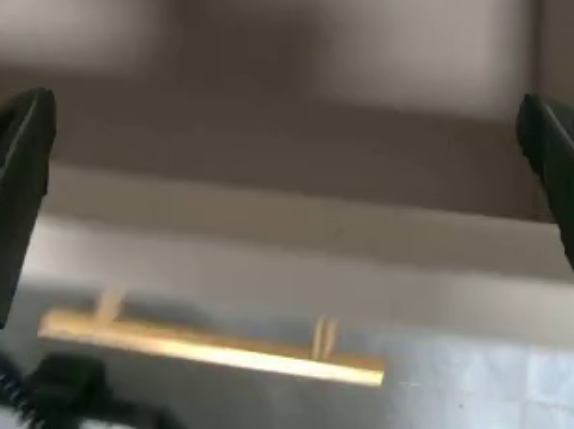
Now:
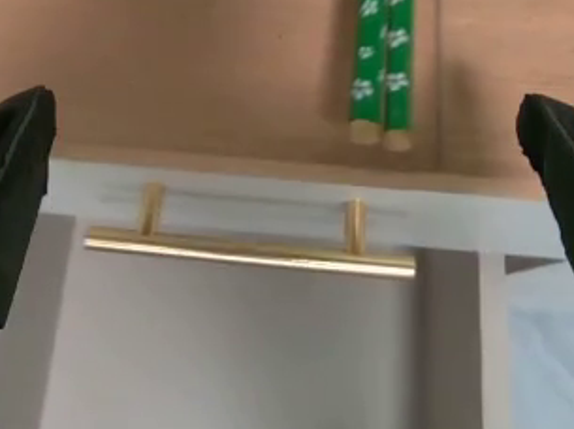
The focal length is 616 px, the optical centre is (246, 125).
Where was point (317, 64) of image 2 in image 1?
out of view
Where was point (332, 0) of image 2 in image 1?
out of view
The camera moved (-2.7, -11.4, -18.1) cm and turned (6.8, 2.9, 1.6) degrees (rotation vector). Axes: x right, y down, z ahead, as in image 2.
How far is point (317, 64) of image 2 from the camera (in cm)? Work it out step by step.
In image 1: out of view, so can't triangulate
Depth by eye: about 15.3 cm
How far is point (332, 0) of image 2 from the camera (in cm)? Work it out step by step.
In image 1: out of view, so can't triangulate
Depth by eye: about 15.9 cm
